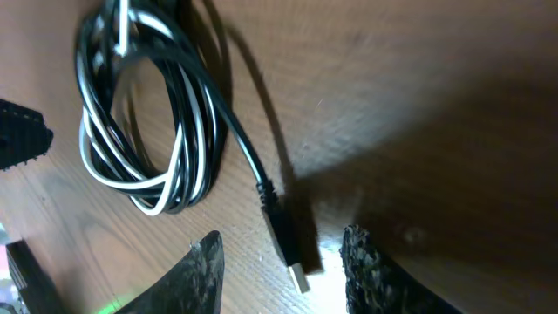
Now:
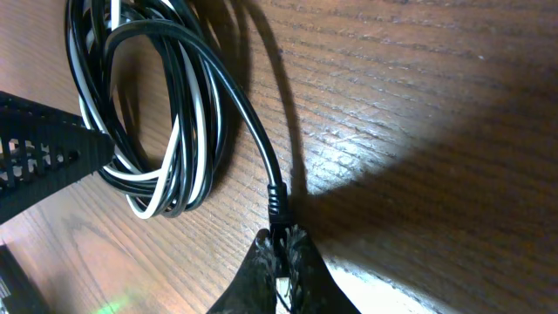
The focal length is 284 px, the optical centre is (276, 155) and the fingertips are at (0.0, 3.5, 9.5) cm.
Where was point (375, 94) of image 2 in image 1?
[338, 113]
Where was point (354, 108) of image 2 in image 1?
[321, 124]
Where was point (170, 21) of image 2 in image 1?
[172, 48]
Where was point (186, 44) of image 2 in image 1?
[185, 68]
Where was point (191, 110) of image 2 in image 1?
[192, 124]
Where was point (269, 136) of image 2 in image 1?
[254, 146]
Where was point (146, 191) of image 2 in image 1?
[153, 192]
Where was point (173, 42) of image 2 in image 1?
[174, 65]
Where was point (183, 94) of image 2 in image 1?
[185, 110]
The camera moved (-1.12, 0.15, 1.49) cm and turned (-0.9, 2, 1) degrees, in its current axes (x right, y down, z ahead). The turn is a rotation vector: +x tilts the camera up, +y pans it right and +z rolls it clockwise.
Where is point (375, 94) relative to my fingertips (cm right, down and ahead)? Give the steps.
In image 1: (338, 113)
Lens distortion: small
With the camera's turn undone = (338, 113) rotated by (0.9, -2, -1) degrees = (327, 108)
Parallax in x = 327 - 375 = -48 px
Pixels from centre = 327 - 276 = 51 px
Depth = (focal length * move right - pixels from centre * move ahead) / parallax = (284 * (-1.12) - 51 * 1.49) / (-48) = (-318.08 - 75.99) / (-48) = -394.07 / (-48) = 8.2 cm
Right of the camera = (x - centre x) * depth / focal length = (375 - 276) * 8.2 / 284 = 2.9 cm
Down from the camera = (y - centre y) * depth / focal length = (94 - 155) * 8.2 / 284 = -1.8 cm
From the fingertips = (right, down, depth) - fingertips = (2.9, -1.8, 8.2) - (0.0, 3.5, 9.5) = (2.9, -5.3, -1.3) cm
Between the fingers? no
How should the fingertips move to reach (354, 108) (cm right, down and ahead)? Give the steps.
In image 1: (321, 124)
Lens distortion: small
With the camera's turn undone = (321, 124) rotated by (0.9, -2, -1) degrees = (310, 119)
Parallax in x = 310 - 354 = -44 px
Pixels from centre = 310 - 276 = 34 px
Depth = (focal length * move right - pixels from centre * move ahead) / parallax = (284 * (-1.12) - 34 * 1.49) / (-44) = (-318.08 - 50.66) / (-44) = -368.74 / (-44) = 8.4 cm
Right of the camera = (x - centre x) * depth / focal length = (354 - 276) * 8.4 / 284 = 2.3 cm
Down from the camera = (y - centre y) * depth / focal length = (108 - 155) * 8.4 / 284 = -1.4 cm
From the fingertips = (right, down, depth) - fingertips = (2.3, -1.4, 8.4) - (0.0, 3.5, 9.5) = (2.3, -4.9, -1.1) cm
Between the fingers? no
